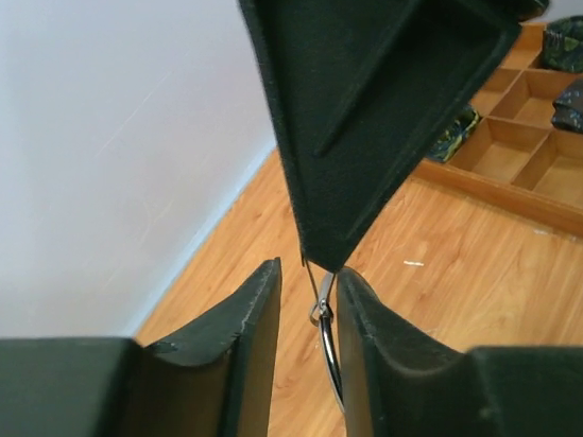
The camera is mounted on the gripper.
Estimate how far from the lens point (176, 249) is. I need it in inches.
31.2in.
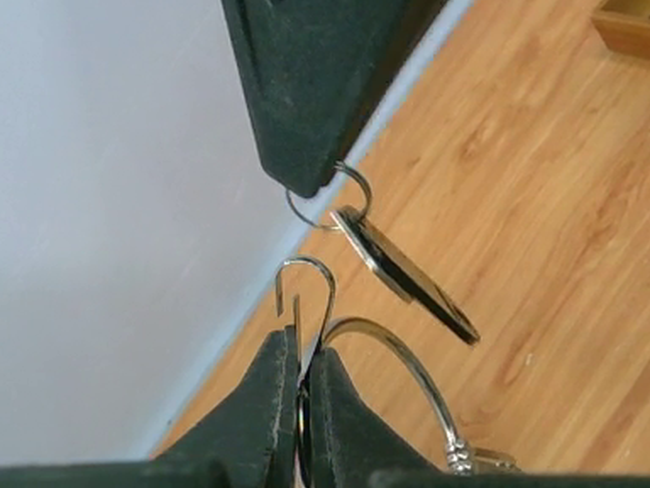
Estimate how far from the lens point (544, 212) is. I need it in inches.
22.4in.
